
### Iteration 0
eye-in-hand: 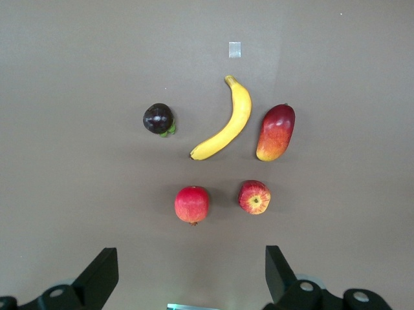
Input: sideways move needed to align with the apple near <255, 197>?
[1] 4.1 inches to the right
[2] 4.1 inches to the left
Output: [1]
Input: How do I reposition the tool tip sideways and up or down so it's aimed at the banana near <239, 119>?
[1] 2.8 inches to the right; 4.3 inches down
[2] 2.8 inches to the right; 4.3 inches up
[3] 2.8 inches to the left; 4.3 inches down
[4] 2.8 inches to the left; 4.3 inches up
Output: [2]

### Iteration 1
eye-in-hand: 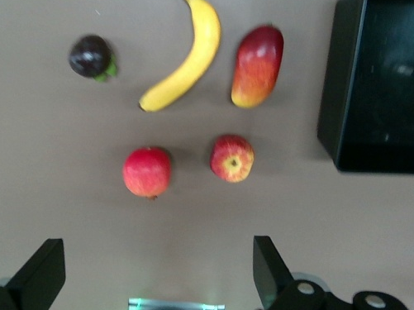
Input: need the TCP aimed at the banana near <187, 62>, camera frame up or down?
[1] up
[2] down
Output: [1]
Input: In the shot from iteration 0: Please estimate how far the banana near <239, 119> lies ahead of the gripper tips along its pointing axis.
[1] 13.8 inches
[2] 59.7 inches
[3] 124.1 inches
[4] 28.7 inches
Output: [1]
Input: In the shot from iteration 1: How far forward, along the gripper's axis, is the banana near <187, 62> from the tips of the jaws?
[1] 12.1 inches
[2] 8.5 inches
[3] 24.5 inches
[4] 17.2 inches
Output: [1]
